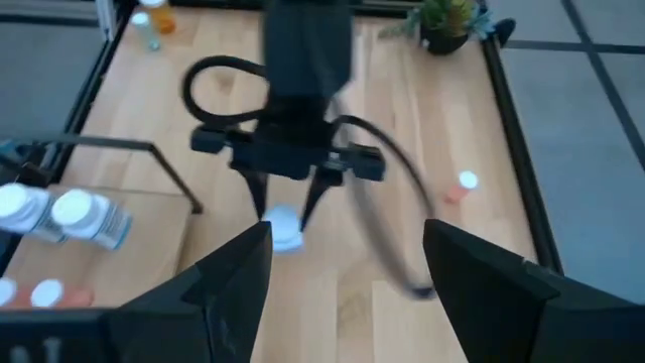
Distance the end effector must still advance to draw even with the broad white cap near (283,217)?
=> 20.9 cm
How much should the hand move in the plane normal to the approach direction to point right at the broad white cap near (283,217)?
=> Left by 4.9 cm, then down by 10.0 cm
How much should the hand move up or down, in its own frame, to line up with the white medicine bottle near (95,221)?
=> Down by 11.2 cm
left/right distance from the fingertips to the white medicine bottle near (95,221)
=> Left by 25.8 cm
